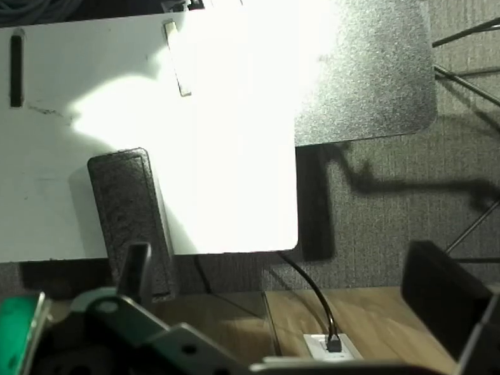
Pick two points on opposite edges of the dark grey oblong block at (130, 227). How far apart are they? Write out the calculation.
Physical size ≈ 5.2 cm
Endpoints: (103, 234), (166, 220)
Size in the image = √((166 - 103)² + (234 - 220)²) = 65 px
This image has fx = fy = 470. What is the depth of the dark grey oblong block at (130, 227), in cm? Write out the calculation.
Depth = focal length × physical size / size in the image = 470 × 5.2 / 65 = 37.6 cm
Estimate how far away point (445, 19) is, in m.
1.195
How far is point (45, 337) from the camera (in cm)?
10.4
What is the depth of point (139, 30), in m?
0.378
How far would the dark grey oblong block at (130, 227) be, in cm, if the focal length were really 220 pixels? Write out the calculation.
Depth = focal length × physical size / size in the image = 220 × 5.2 / 65 = 17.6 cm
